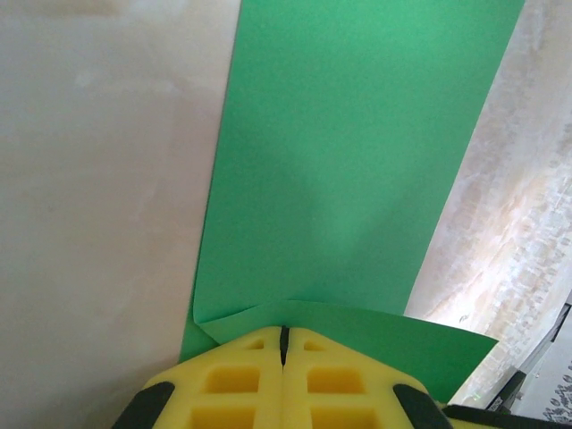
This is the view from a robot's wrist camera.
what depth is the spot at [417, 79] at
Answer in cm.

Somewhere near 9.1cm.

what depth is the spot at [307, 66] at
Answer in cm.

Somewhere near 6.8cm.

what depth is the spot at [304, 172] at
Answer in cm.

Somewhere near 7.8cm.

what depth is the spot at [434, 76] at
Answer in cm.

Somewhere near 9.6cm.

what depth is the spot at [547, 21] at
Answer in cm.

Somewhere near 12.9cm.

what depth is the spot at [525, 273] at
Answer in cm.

Somewhere near 26.7cm.

